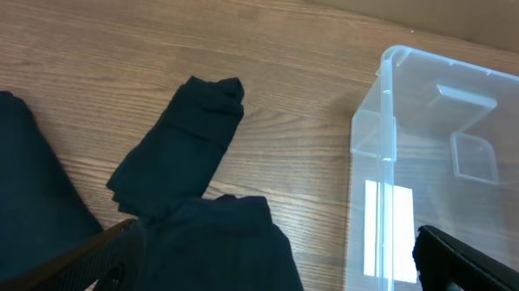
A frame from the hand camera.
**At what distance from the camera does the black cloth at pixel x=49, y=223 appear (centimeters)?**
27.7 centimeters.

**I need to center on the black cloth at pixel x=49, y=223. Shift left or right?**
Left.

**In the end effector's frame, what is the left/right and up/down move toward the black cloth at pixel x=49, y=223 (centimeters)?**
Left by 22.7 centimeters / down by 12.7 centimeters.

